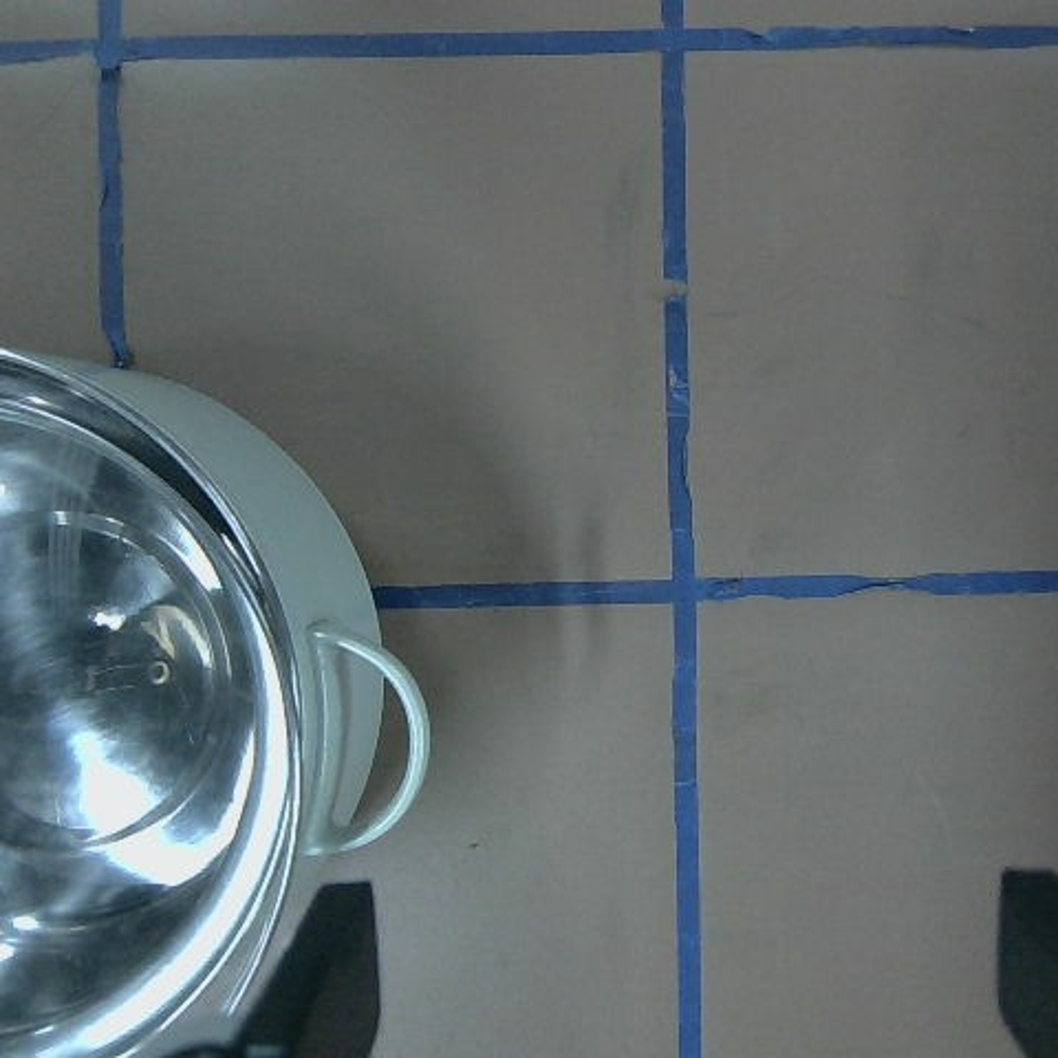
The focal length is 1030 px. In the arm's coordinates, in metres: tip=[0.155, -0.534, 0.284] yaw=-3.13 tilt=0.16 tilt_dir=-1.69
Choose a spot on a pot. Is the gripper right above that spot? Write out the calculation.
Pot: at (142, 662)
Spot straight below the gripper: (622, 693)
Offset right in the image: about -0.191 m
Offset up in the image: about 0.021 m
Image right, in the arm's axes = (cos(yaw), sin(yaw)) = (cos(-3.13), sin(-3.13)) = (-1.000, -0.012)
Image up, in the arm's axes = (-sin(yaw), cos(yaw)) = (0.012, -1.000)
Move = offset right * image right + offset up * image up = -0.191 * (-1.000, -0.012) + 0.021 * (0.012, -1.000) = (0.191, -0.019) m
New position = tip + move = (0.155, -0.534) + (0.191, -0.019) = (0.346, -0.553) m
Length of the move = sqrt(0.191^2 + (-0.019)^2) = 0.192 m
Lined up (within 0.02 m)? 0.192 >= 0.02, so no
